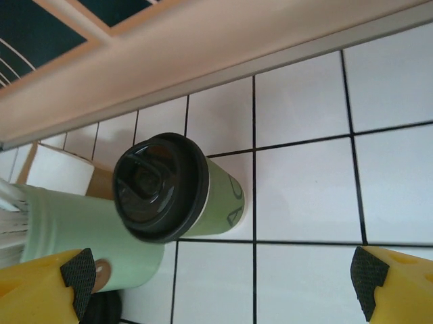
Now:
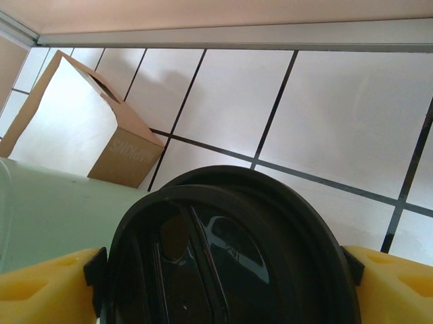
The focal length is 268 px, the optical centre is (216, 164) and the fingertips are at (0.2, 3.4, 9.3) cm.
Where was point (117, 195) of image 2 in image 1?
[106, 201]
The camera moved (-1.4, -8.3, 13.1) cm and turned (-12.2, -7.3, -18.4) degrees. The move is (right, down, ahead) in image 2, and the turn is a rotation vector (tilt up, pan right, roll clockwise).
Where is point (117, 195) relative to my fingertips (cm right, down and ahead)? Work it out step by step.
Same point in image 1: (106, 201)
Lens distortion: small
Without the rotation = (106, 201) rotated by (12.2, 7.3, 18.4) degrees = (146, 114)
Parallax in y = 114 - 195 = -81 px
Pixels from centre = 114 - 164 = -50 px
Depth = (focal length × move down - pixels from centre × move ahead) / parallax = (268 × (-8.3) - (-50) × 13.1) / (-81) = (-2224.4 - (-655)) / (-81) = -1569.4 / (-81) = 19.4 cm
Right of the camera = (x - centre x) × depth / focal length = (117 - 216) × 19.4 / 268 = -7.2 cm
Down from the camera = (y - centre y) × depth / focal length = (195 - 164) × 19.4 / 268 = 2.2 cm
From the fingertips = (right, down, depth) - fingertips = (-7.2, 2.2, 19.4) - (0.2, 3.4, 9.3) = (-7.4, -1.2, 10.1) cm
Would the fingertips close on that exact spot? no
